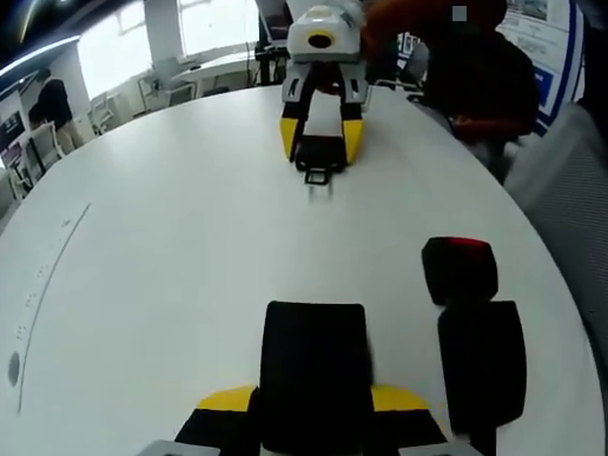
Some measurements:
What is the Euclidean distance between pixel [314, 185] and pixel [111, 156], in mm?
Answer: Around 443 mm.
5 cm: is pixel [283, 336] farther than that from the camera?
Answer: yes
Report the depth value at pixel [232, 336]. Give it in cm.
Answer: 13.5 cm.
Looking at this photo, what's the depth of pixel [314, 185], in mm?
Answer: Around 236 mm.
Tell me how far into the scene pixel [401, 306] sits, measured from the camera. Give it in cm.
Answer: Estimated at 14.5 cm.
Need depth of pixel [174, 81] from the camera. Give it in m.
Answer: It's roughly 1.584 m from the lens.
